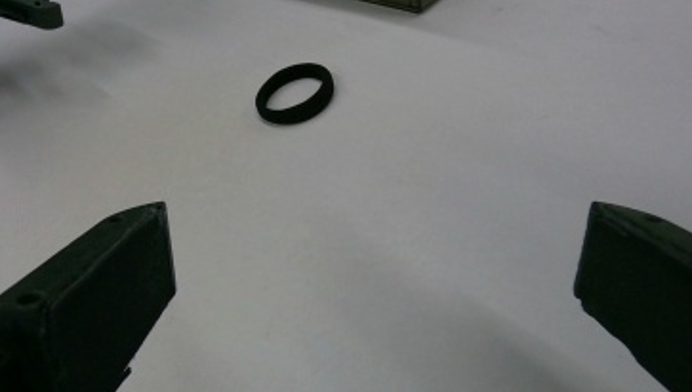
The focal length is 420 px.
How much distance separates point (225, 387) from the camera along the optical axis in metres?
0.139

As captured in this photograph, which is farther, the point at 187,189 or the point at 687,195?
the point at 187,189

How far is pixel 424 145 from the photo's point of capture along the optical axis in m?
0.191

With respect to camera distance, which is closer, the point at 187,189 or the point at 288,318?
the point at 288,318

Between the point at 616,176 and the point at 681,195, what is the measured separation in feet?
0.067

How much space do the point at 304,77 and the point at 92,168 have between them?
135 mm

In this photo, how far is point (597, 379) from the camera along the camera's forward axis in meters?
0.119

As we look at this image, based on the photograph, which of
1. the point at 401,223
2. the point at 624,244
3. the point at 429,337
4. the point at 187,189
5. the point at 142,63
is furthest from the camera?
the point at 142,63

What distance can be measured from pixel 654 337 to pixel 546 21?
210 millimetres

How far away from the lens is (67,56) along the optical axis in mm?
350

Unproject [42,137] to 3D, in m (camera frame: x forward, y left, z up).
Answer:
(0.270, 0.204, 0.039)

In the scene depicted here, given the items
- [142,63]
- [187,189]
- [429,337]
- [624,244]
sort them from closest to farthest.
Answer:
[624,244], [429,337], [187,189], [142,63]

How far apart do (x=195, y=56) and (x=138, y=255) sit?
25.9 centimetres

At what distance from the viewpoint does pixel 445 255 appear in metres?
0.153

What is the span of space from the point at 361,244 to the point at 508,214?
57 millimetres

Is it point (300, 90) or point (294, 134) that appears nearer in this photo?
point (294, 134)

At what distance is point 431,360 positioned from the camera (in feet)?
0.431

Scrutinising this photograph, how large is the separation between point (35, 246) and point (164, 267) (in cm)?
16.9

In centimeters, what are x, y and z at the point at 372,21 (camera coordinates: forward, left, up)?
(27.2, -1.8, 11.6)

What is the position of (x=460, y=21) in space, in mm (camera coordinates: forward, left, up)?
(250, -69, 106)

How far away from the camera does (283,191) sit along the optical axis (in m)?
0.191

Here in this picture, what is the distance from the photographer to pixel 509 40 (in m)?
0.228

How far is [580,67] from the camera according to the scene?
0.664ft
